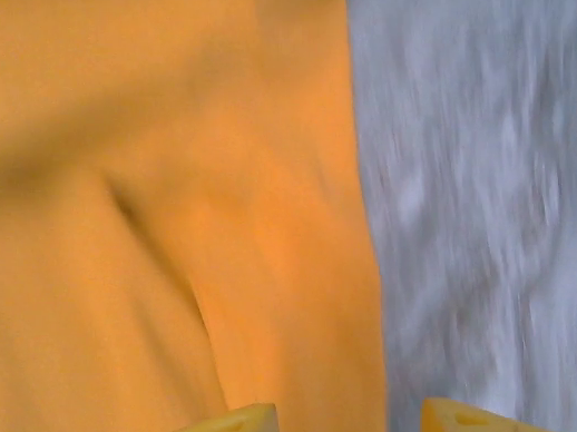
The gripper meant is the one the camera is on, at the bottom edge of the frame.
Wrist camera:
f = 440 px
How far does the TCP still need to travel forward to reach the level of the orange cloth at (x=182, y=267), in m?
0.100
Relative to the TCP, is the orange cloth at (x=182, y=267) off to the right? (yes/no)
No
